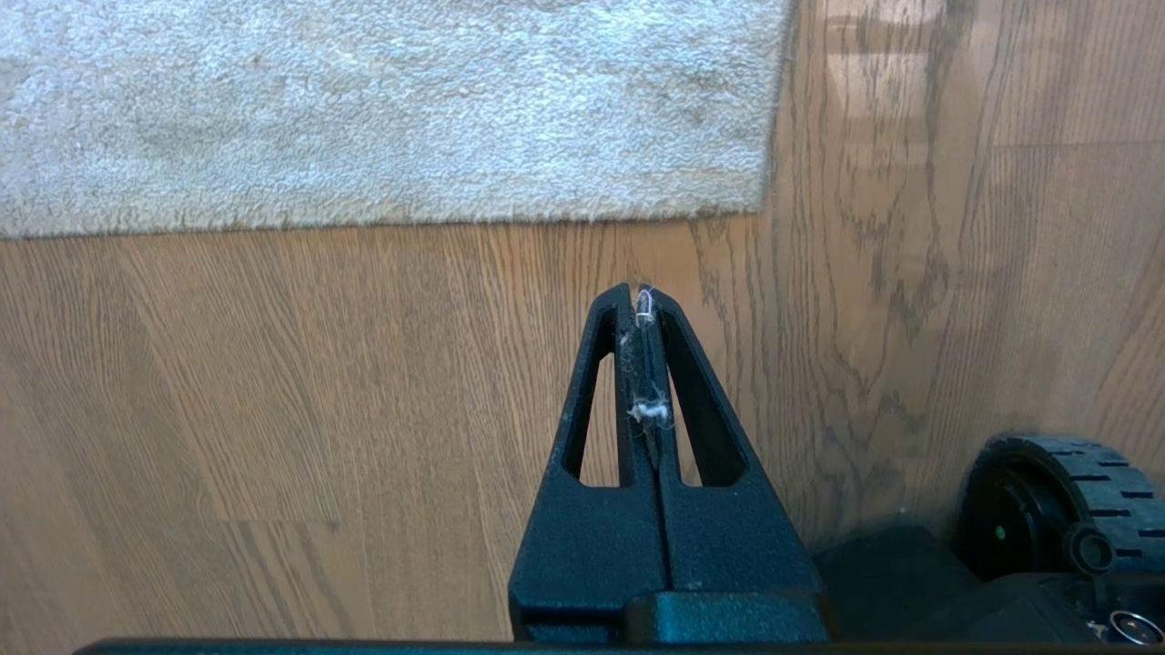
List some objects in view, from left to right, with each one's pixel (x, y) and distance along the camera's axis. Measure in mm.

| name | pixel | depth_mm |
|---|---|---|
| light gray rug | [116, 115] | 404 |
| black rubber wheel | [1032, 502] | 418 |

